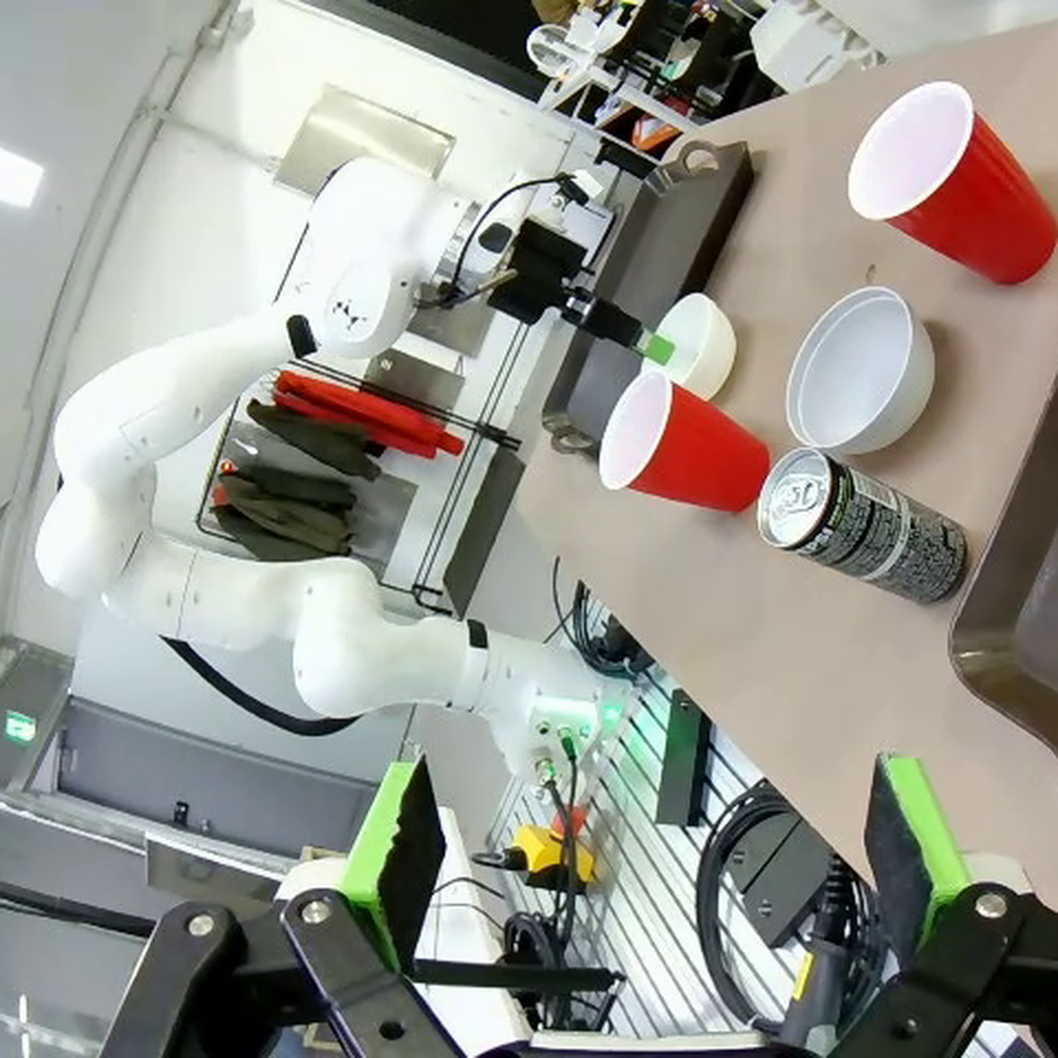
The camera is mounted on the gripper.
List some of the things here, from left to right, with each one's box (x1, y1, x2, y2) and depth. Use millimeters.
1. green exit sign: [4, 712, 35, 743], 3407 mm
2. dark green jacket: [220, 463, 357, 511], 4230 mm
3. dark green jacket: [247, 399, 381, 481], 4138 mm
4. red plastic cup: [600, 373, 771, 514], 556 mm
5. white bowl: [641, 293, 736, 399], 682 mm
6. black beverage can: [756, 447, 968, 604], 372 mm
7. white bowl: [787, 287, 935, 454], 530 mm
8. red plastic cup: [849, 82, 1058, 284], 418 mm

